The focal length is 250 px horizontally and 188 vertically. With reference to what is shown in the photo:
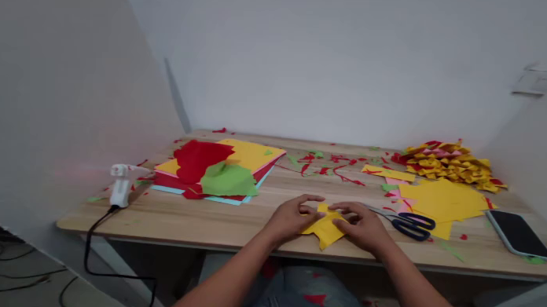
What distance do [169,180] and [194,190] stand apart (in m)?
0.10

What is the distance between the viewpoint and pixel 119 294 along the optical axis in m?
0.61

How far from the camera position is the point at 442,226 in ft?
1.47

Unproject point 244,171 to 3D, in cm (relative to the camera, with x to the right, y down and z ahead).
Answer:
(-7.1, 6.2, 62.8)

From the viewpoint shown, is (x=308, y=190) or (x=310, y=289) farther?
(x=308, y=190)

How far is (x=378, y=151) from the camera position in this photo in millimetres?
846

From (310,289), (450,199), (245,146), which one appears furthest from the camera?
(245,146)

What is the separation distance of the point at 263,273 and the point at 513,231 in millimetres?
536

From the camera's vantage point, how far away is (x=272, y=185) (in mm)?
592

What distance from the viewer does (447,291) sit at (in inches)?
22.95

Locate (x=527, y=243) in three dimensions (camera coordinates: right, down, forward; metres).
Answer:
(0.501, 0.231, 0.392)

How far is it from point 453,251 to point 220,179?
51.9 centimetres

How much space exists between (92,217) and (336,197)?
0.47m

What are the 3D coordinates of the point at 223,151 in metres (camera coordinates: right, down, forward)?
(-0.115, -0.004, 0.616)

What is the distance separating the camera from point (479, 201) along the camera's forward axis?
542 millimetres

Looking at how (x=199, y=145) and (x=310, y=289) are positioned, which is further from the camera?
(x=199, y=145)

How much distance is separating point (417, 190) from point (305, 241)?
0.37 meters

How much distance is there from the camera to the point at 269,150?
2.537 ft

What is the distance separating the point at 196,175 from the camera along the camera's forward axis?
22.73 inches

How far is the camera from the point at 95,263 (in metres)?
0.52

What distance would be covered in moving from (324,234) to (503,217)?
43.4 centimetres

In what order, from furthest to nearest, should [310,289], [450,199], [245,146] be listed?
[245,146] → [450,199] → [310,289]
